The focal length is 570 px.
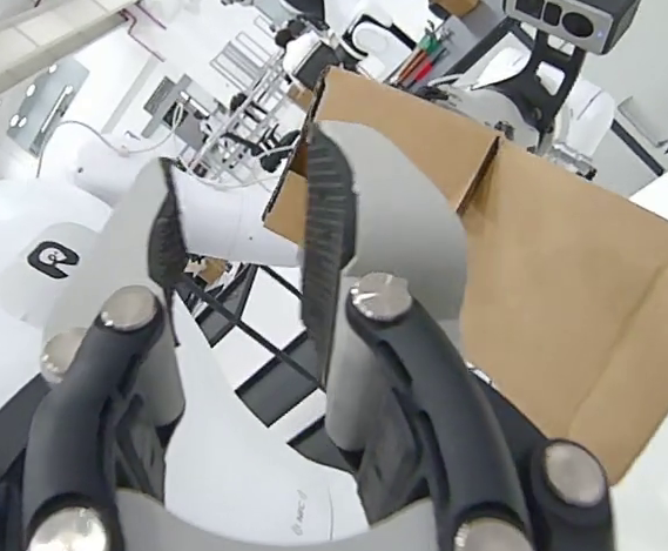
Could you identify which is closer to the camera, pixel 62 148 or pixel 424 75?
pixel 62 148

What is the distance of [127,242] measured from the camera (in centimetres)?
9.7

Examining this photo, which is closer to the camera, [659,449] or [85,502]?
[85,502]

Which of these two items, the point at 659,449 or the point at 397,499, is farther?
the point at 659,449

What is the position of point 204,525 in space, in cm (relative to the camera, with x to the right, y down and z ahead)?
(-9.7, 18.2, 44.6)

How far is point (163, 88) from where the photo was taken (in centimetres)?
654.3

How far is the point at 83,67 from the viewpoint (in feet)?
21.106

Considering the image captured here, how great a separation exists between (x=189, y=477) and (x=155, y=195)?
0.386 meters

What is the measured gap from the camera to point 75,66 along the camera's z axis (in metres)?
6.395

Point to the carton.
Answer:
(561, 276)

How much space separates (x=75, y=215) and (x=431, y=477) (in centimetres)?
42.9

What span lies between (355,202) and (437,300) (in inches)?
0.82

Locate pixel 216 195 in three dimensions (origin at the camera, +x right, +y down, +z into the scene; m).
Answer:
(-0.138, -0.092, 0.643)

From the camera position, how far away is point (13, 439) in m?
0.077

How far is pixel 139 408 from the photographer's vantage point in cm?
8.0

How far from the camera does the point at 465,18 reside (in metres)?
1.180

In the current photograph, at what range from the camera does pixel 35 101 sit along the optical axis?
248.94 inches
